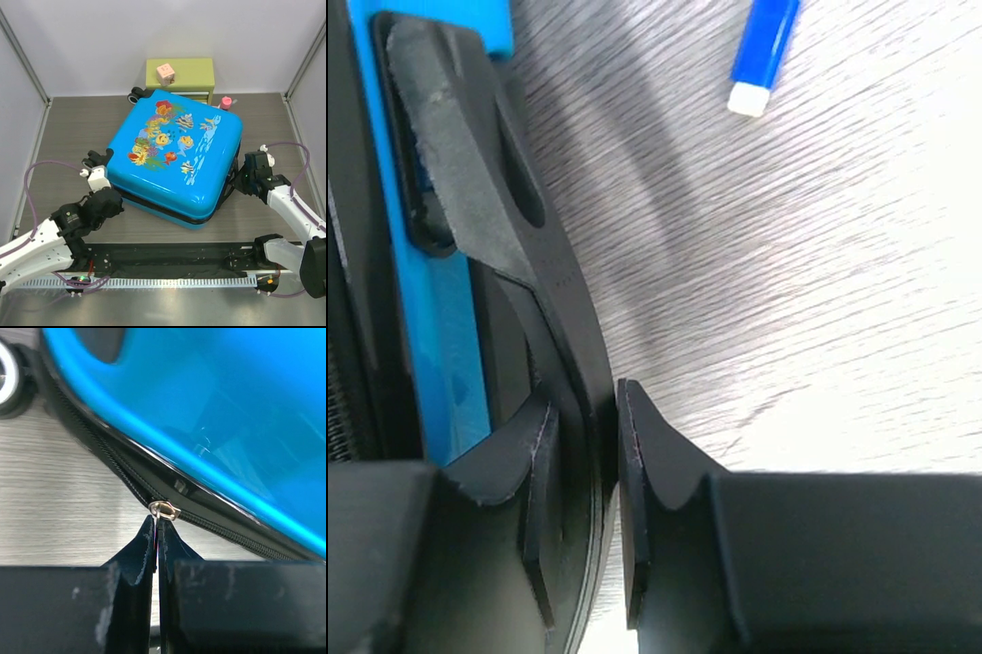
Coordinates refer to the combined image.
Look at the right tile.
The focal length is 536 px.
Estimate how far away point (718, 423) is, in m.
0.20
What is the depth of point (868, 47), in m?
0.14
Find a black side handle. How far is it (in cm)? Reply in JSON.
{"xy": [495, 204], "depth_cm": 9.8}
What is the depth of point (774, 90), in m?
0.16
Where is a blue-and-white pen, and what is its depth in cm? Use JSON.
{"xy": [764, 56], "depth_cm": 14.3}
